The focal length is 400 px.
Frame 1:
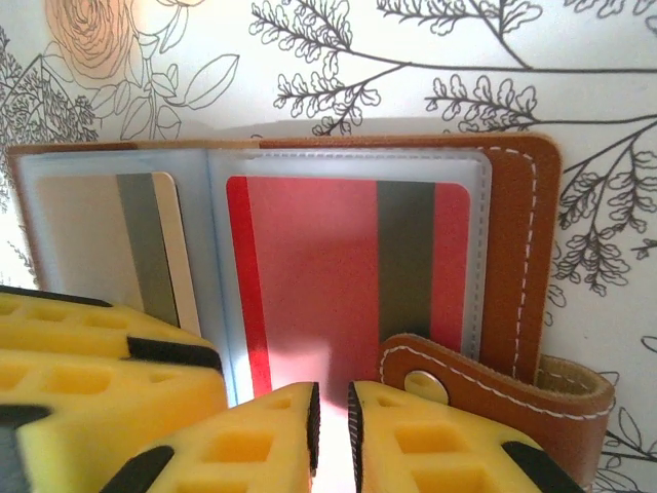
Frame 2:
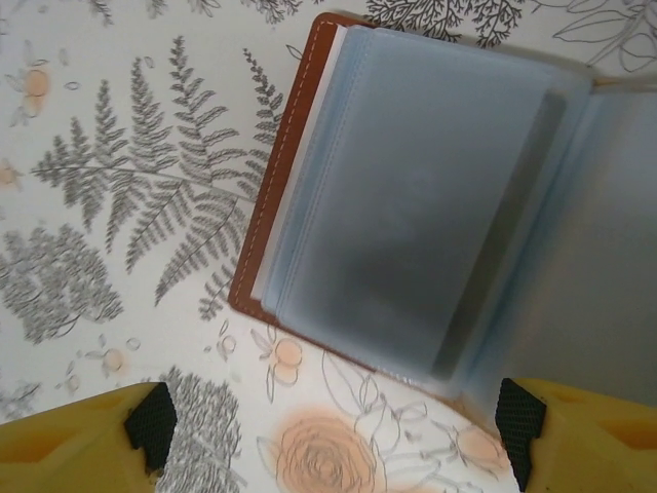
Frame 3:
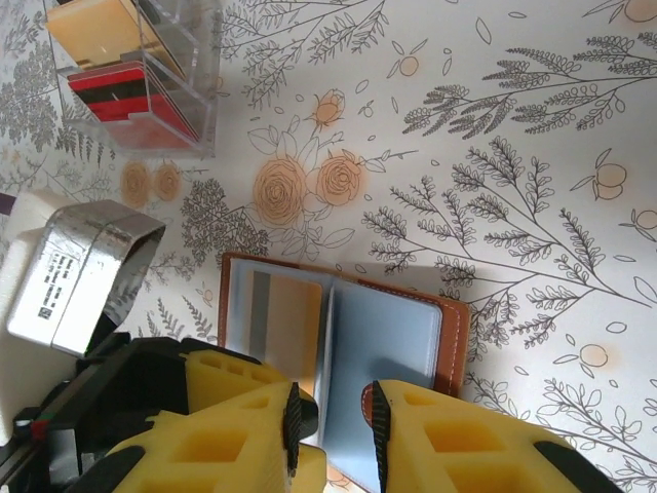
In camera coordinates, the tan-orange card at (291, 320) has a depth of 219 millimetres.
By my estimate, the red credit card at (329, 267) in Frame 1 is 86 millimetres from the camera.
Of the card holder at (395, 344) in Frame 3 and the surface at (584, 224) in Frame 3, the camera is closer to the surface at (584, 224) in Frame 3.
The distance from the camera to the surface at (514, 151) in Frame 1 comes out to 67 millimetres.
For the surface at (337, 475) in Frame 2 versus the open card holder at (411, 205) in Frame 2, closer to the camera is the open card holder at (411, 205) in Frame 2.
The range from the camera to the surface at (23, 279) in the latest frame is 117 millimetres.
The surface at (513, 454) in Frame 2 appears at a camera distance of 87 millimetres.
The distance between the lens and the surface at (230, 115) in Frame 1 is 97 millimetres.
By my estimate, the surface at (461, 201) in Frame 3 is 180 millimetres from the camera.
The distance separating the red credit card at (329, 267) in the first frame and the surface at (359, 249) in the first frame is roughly 9 millimetres.
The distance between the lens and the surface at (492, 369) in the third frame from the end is 76 millimetres.
